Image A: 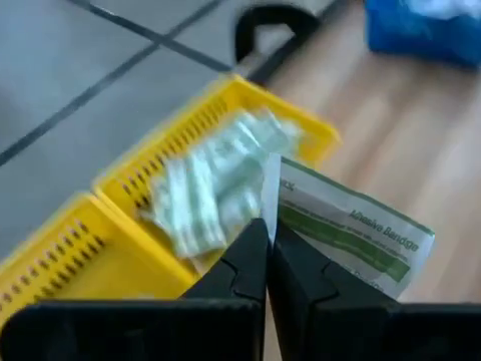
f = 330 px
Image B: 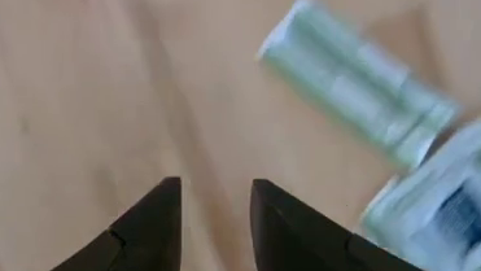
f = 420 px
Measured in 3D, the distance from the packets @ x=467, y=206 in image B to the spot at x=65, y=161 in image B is 172mm.
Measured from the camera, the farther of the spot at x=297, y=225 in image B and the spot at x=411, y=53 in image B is the spot at x=411, y=53 in image B.
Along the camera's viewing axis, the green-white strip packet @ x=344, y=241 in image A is 120mm out.
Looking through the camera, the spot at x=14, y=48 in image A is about 1865mm away.
